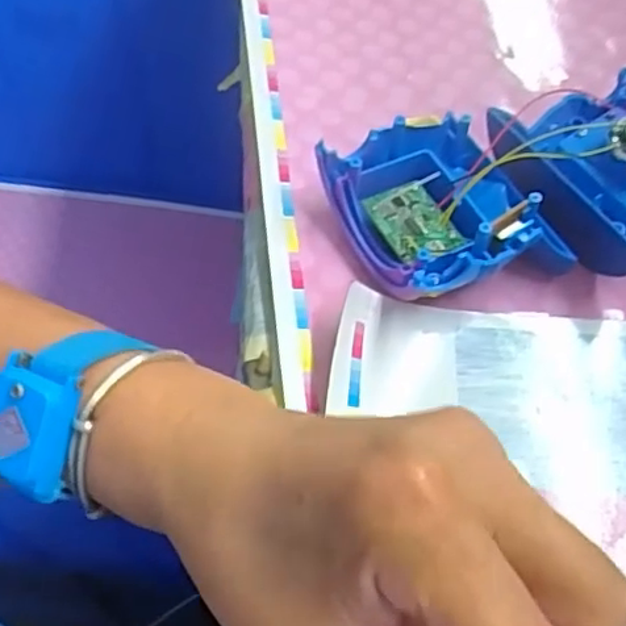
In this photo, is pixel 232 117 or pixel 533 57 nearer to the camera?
pixel 533 57

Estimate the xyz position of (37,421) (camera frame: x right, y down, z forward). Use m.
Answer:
(-0.082, 0.032, 0.230)

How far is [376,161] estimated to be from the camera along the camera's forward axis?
334mm

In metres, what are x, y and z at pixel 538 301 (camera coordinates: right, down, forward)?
(0.098, -0.005, 0.330)

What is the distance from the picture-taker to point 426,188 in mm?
333

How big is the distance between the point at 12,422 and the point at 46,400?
0.014 m

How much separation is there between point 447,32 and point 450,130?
4.22 inches

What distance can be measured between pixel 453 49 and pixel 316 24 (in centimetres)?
7.6

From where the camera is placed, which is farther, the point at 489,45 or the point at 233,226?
the point at 233,226

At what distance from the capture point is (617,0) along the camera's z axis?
1.466 ft

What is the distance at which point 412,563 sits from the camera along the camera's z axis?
0.162m

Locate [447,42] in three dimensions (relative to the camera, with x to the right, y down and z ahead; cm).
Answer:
(7.3, -14.7, 42.0)

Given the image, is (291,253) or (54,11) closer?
(291,253)

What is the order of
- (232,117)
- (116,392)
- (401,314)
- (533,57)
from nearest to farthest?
(116,392) < (401,314) < (533,57) < (232,117)

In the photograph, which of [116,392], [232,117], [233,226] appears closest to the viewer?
[116,392]

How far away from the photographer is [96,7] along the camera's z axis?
0.753m

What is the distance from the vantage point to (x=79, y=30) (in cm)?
78.0

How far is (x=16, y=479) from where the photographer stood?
0.233 m

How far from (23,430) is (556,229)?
0.222 meters

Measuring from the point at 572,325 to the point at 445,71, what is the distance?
0.540 ft

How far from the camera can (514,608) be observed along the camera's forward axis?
16.2cm

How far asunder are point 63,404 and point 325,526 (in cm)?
9.7

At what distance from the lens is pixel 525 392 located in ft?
0.997
